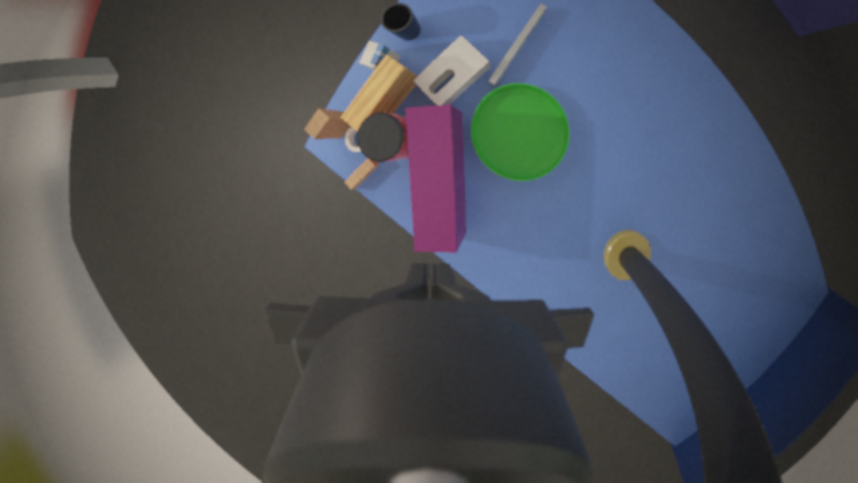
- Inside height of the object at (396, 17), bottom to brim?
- About 2.4 in.
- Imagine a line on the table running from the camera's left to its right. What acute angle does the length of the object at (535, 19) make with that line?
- About 58°.
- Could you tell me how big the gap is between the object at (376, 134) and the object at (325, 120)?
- About 2.5 in.
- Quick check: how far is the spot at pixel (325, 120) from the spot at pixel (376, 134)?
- About 4.1 in.
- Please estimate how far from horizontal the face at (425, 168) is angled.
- About 0°.
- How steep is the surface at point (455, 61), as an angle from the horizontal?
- About 0°.
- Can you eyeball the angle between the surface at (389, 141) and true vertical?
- About 90°.
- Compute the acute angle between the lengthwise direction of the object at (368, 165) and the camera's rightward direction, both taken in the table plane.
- About 41°.
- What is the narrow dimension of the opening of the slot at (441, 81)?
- About 0.7 in.
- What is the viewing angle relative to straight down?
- About 23°.
